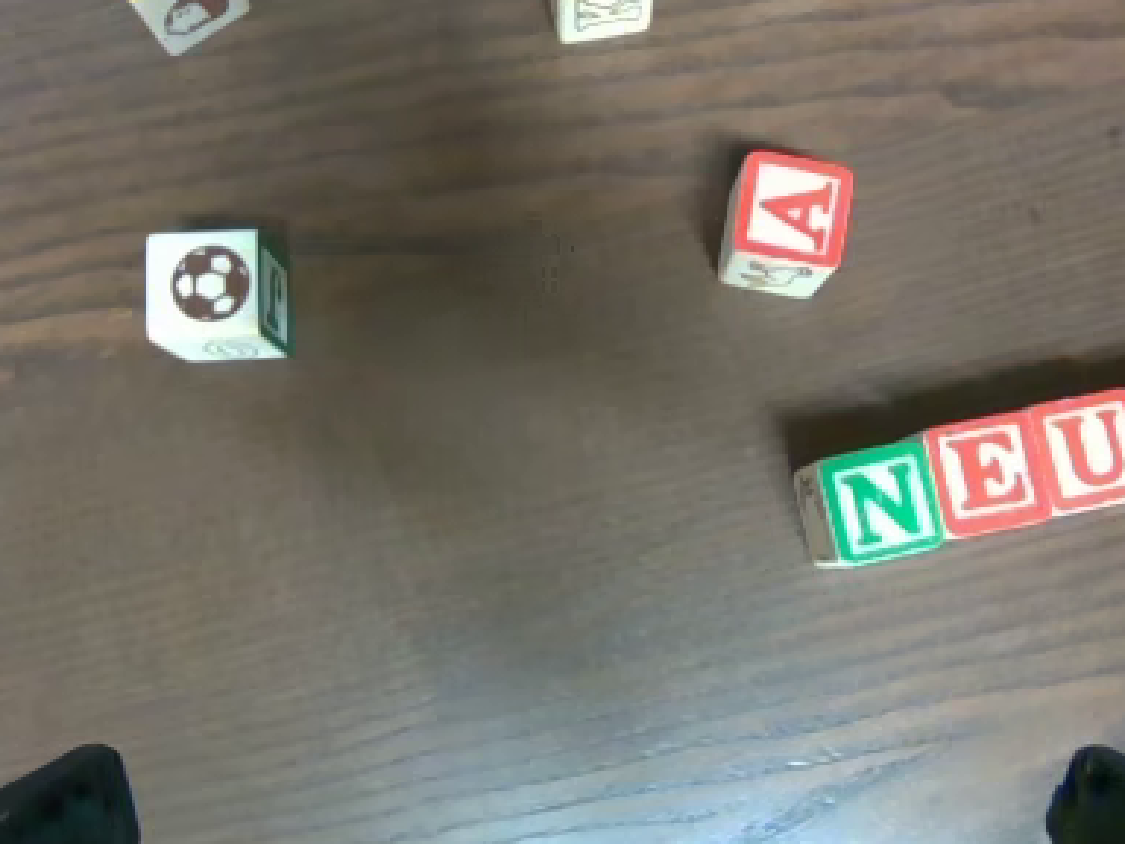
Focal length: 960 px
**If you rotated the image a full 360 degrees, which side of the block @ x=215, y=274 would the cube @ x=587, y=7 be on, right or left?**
Right

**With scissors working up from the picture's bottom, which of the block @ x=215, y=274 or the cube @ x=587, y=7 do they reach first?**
The block

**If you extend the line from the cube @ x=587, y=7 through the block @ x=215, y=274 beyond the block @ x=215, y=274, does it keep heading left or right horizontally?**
Left

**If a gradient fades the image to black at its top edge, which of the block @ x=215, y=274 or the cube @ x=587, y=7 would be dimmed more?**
The cube

